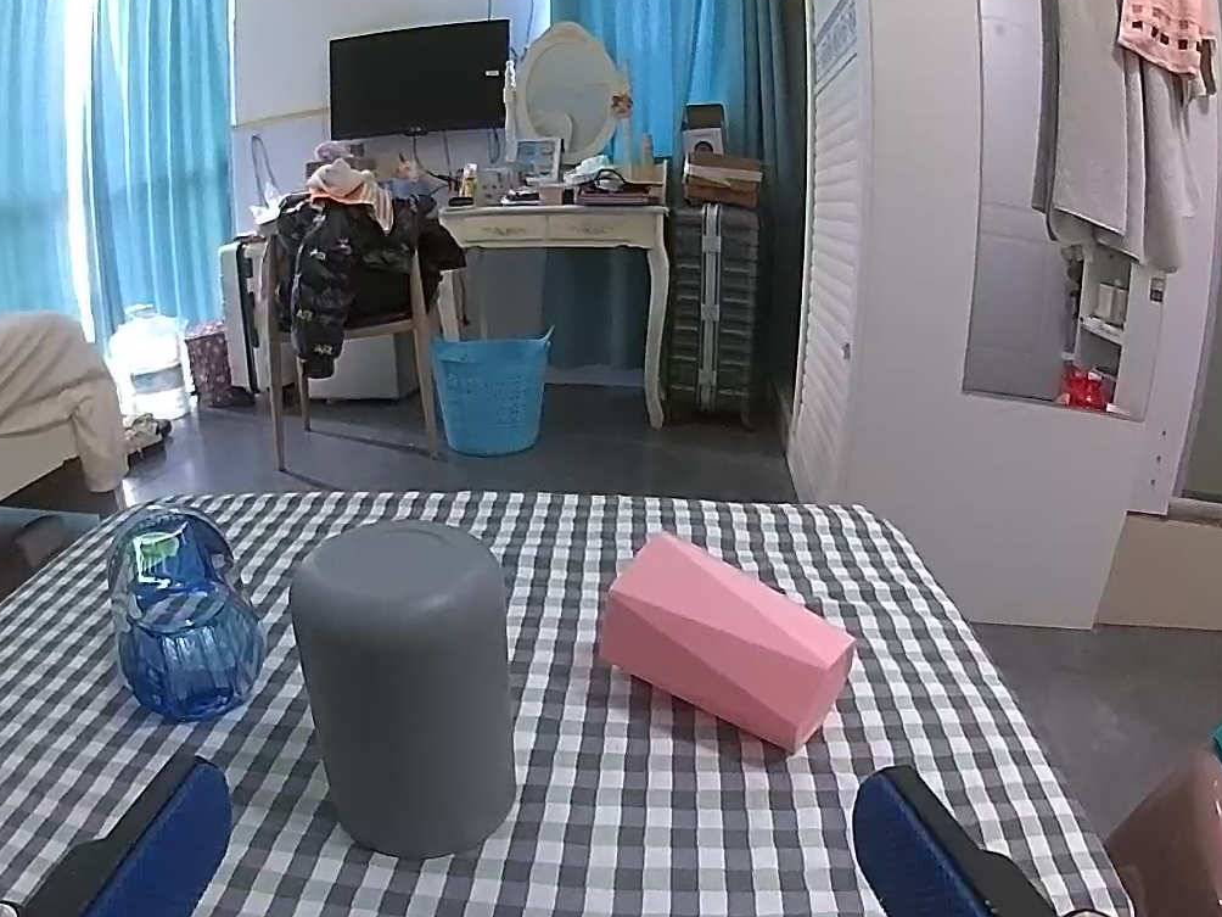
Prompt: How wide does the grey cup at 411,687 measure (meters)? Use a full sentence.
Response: The width across the grey cup at 411,687 works out to 0.067 metres.

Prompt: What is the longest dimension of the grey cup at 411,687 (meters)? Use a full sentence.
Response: The physical length of the grey cup at 411,687 comes to roughly 0.119 metres.

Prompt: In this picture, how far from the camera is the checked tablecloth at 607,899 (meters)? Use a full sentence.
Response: The checked tablecloth at 607,899 has a depth from the camera of 0.231 metres.

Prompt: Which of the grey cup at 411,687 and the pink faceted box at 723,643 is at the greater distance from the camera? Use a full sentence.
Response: Out of the grey cup at 411,687 and the pink faceted box at 723,643, the one further from the camera is the pink faceted box.

